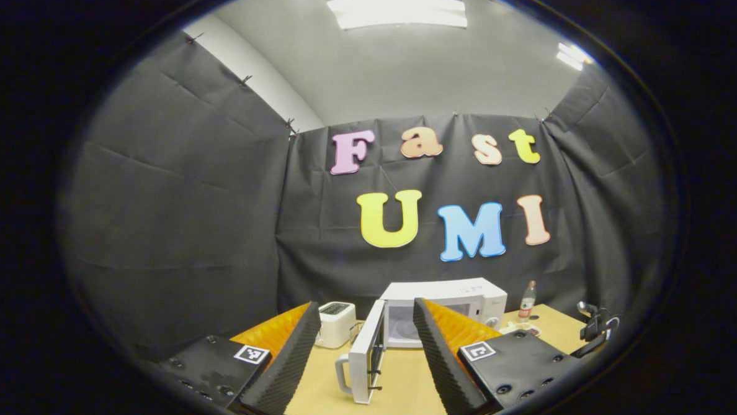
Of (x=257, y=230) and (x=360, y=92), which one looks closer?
(x=257, y=230)

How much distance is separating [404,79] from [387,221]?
7.340ft

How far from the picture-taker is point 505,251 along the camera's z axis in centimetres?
85.8

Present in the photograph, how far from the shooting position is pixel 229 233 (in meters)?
0.774

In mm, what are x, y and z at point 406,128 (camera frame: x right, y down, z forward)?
(261, -607, 1239)

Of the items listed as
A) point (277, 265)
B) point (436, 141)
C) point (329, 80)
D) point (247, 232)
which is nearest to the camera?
point (247, 232)

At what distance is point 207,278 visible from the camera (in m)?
0.593

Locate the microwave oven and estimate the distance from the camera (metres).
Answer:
(443, 290), 0.637 metres

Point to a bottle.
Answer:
(528, 300)

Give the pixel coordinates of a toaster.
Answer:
(336, 322)

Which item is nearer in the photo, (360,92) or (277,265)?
(277,265)

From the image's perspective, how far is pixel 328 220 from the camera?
1.091 m

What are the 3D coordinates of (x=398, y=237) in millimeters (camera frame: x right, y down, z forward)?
(153, 169, 988)

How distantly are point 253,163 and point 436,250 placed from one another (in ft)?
3.802

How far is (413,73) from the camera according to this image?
6.294ft

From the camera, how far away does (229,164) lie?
83.6 centimetres

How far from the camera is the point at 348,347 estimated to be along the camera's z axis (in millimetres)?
597

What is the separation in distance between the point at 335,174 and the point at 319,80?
6.754 feet

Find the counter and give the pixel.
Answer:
(399,384)

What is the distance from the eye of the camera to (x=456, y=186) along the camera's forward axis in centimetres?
102.8

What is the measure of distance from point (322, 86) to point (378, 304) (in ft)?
9.709
